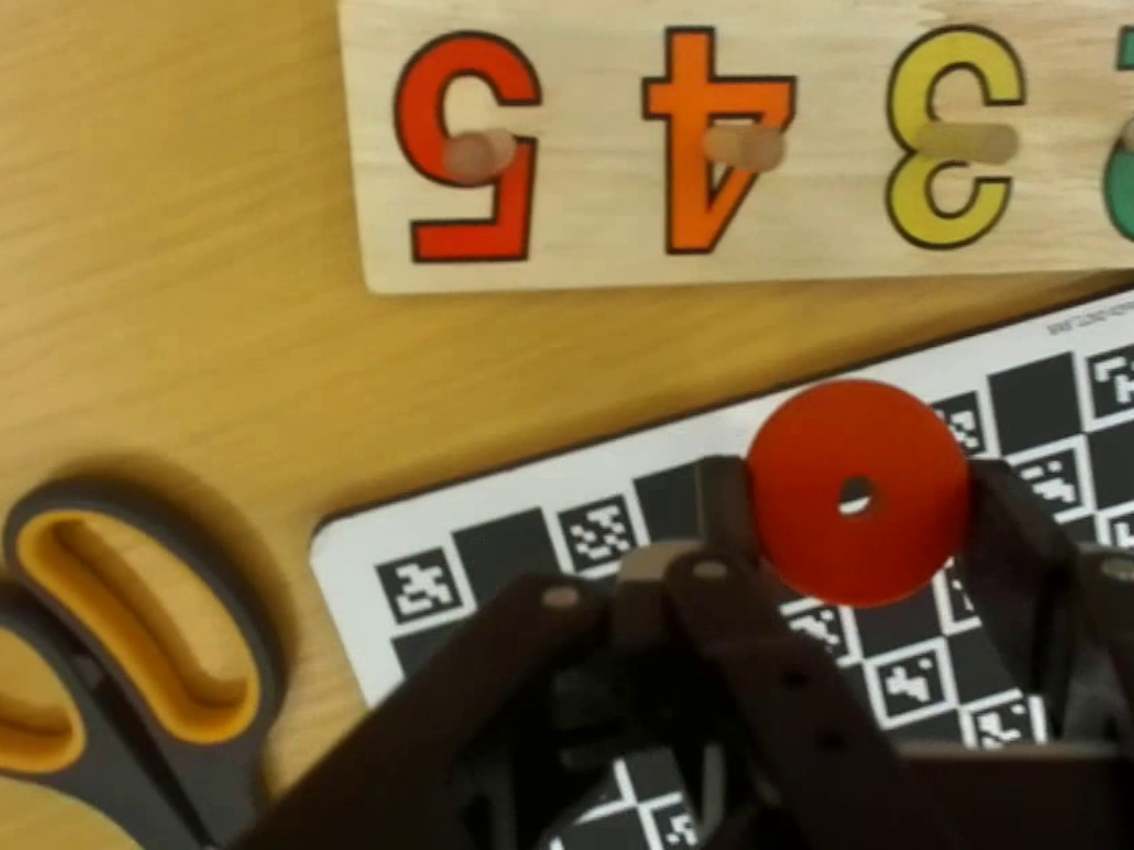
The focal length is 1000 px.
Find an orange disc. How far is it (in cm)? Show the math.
Location: (855, 459)
Edges: (844, 380), (877, 604)
Size in the image = √((877 - 844)² + (604 - 380)²) = 226 px
Actual size ≈ 3.6 cm
Depth = focal length · actual size / size in the image = 1000 · 3.6 / 226 = 15.9 cm
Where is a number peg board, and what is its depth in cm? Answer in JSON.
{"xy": [582, 77], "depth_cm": 18.0}
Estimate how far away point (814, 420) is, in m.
0.153
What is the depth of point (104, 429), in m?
0.202
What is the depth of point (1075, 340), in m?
0.218
